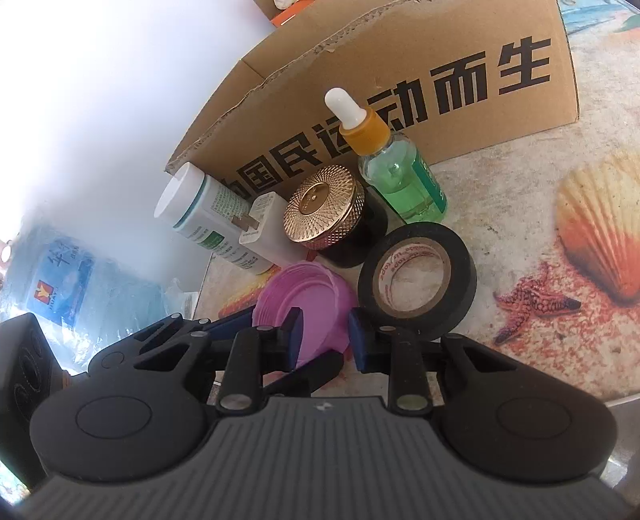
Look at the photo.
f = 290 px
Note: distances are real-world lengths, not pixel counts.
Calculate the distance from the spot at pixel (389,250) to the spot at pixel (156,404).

14.4 centimetres

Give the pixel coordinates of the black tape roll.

(416,280)

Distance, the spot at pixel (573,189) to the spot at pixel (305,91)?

16.3 centimetres

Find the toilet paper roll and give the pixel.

The camera can't see the toilet paper roll from here.

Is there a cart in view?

no

